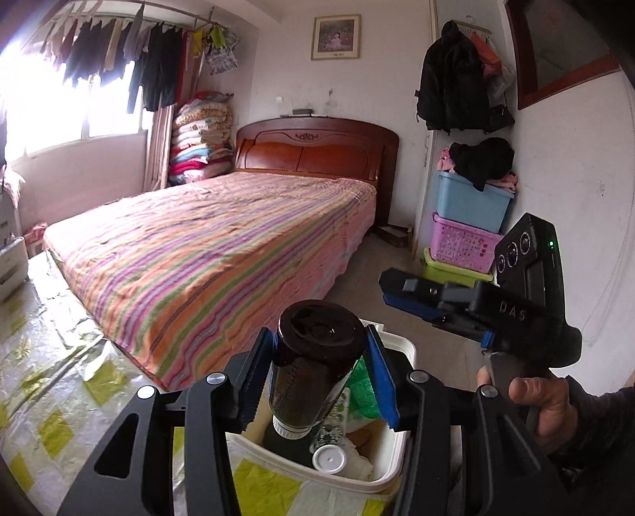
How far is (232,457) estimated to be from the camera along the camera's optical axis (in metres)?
0.156

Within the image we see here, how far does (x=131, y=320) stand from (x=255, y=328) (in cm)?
28.9

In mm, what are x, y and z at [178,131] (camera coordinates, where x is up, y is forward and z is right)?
(1590, 2147, -1605)

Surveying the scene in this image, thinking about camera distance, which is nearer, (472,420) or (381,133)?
(472,420)

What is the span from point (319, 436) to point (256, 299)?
1.188 feet

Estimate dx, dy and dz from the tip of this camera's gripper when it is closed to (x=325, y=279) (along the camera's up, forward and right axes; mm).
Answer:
(-5, 861, 32)

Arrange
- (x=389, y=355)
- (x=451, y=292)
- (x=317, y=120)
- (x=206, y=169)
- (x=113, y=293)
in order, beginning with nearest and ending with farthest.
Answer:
(x=389, y=355), (x=451, y=292), (x=113, y=293), (x=317, y=120), (x=206, y=169)

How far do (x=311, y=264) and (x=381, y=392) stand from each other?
75.3 centimetres

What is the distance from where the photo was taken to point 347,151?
197.6 centimetres

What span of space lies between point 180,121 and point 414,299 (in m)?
3.037

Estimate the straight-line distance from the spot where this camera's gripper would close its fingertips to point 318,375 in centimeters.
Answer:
2.7

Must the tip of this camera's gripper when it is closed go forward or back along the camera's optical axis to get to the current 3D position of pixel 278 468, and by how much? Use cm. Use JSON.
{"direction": "forward", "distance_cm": 2.3}

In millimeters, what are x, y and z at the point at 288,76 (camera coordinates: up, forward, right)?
(1975, 1916, -299)

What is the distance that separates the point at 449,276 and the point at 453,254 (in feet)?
0.368

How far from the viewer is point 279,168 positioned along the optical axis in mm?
2193

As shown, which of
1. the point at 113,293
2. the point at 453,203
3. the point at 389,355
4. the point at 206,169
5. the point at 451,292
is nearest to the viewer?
the point at 389,355

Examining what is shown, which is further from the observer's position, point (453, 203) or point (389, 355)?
point (453, 203)

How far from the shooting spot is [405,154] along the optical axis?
6.167ft

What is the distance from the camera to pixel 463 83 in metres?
0.772

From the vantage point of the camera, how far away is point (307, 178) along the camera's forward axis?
1991 millimetres

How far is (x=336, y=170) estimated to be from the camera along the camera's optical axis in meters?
2.030

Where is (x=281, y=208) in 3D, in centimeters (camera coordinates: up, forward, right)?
(24.9, 96.7, -14.8)

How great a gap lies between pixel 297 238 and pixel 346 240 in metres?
0.553

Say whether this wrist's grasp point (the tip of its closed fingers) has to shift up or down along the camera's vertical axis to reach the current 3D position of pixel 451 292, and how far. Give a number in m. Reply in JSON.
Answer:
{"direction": "up", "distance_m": 0.022}

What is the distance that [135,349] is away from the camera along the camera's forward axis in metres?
0.284

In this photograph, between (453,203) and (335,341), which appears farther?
(453,203)

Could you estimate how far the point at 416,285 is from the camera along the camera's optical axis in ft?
0.466
